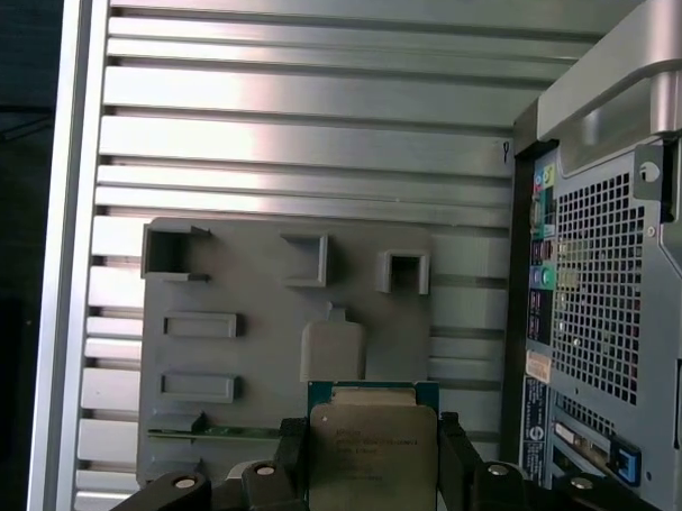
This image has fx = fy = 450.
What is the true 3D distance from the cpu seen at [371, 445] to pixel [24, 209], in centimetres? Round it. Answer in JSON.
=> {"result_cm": 139}
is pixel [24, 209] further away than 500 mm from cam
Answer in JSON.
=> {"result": true}
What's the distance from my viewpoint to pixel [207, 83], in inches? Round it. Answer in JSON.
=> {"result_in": 14}
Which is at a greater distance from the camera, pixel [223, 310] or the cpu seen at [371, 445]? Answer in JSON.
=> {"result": "pixel [223, 310]"}
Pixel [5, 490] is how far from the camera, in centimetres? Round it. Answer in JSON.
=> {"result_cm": 117}
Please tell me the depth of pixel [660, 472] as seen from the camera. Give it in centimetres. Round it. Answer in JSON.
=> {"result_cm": 18}
